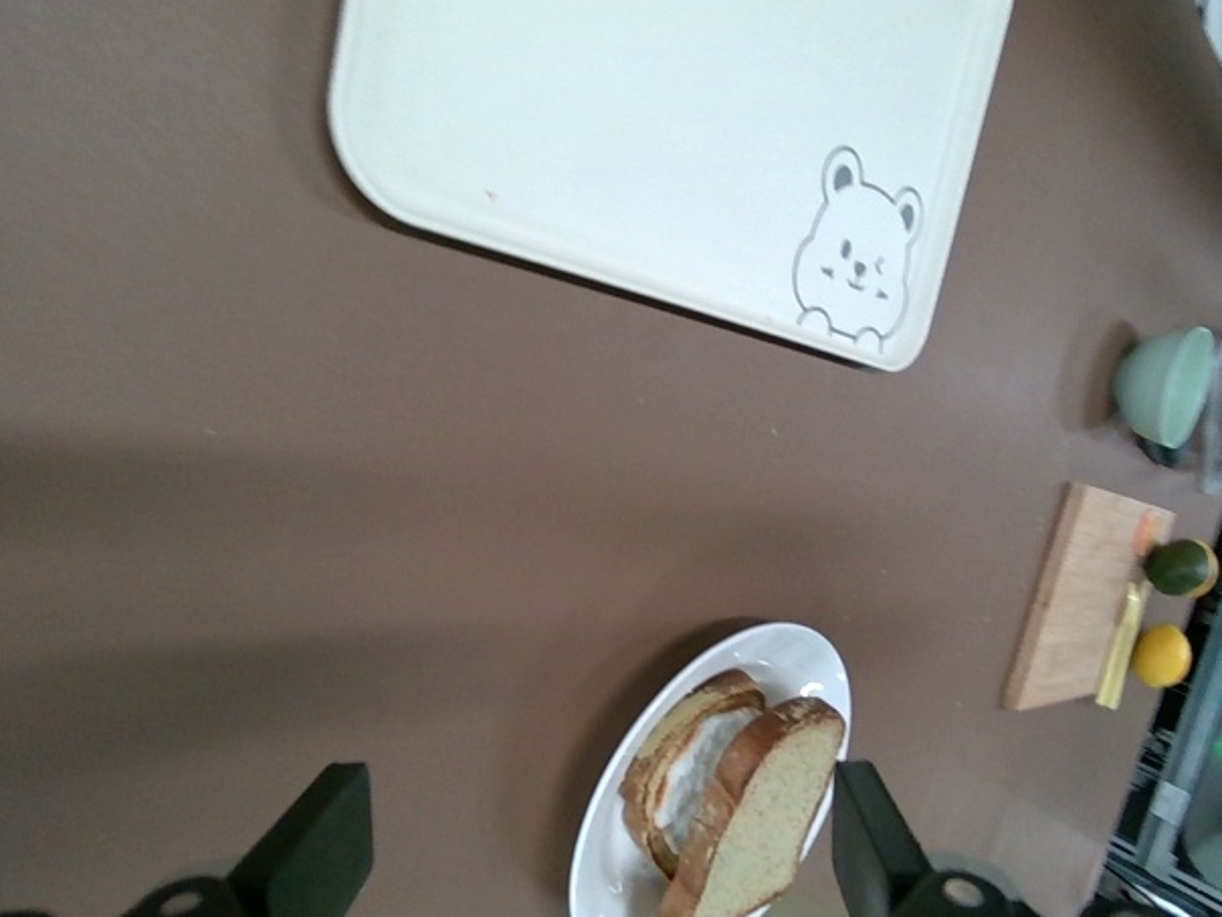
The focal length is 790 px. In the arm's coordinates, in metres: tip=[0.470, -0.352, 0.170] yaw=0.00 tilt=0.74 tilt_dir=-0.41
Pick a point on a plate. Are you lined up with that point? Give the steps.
Plate: at (617, 885)
Spot straight below the gripper: (319, 525)
Error right in the picture ~ 0.117 m
Error up in the picture ~ -0.252 m
Picture right, in the arm's axes = (cos(yaw), sin(yaw)) = (cos(0.00), sin(0.00)) = (1.000, 0.000)
Picture up, in the arm's axes = (-sin(yaw), cos(yaw)) = (0.000, 1.000)
Move = error right * picture right + error up * picture up = 0.117 * (1.000, 0.000) + (-0.252) * (0.000, 1.000) = (0.117, -0.252) m
Goal = tip + move = (0.470, -0.352) + (0.117, -0.252) = (0.587, -0.604) m
Distance to move = sqrt(0.117**2 + (-0.252)**2) = 0.278 m
Lined up (within 0.02 m)? 0.278 >= 0.02, so no
